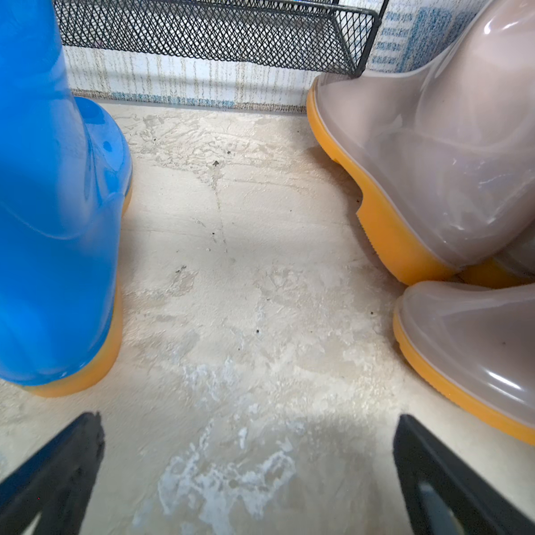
Sharing only one half of the picture, right or left, which half would mostly show the beige-pink boots near x=485, y=162?
Right.
If the image were mistakenly rotated a full 360 degrees, which side of centre would the beige-pink boots near x=485, y=162 land on, right or left?
Right.
